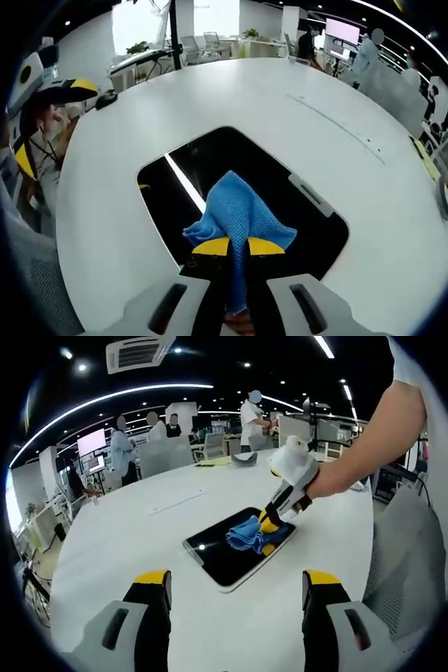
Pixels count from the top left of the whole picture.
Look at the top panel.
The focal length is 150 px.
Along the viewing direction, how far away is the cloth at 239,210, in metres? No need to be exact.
~0.12m.
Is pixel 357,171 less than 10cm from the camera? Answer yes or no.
No.
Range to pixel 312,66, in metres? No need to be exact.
~1.47m.
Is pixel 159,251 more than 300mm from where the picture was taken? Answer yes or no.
No.
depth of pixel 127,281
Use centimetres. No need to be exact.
~10cm.
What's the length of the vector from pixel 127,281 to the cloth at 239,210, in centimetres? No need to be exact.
~14cm.
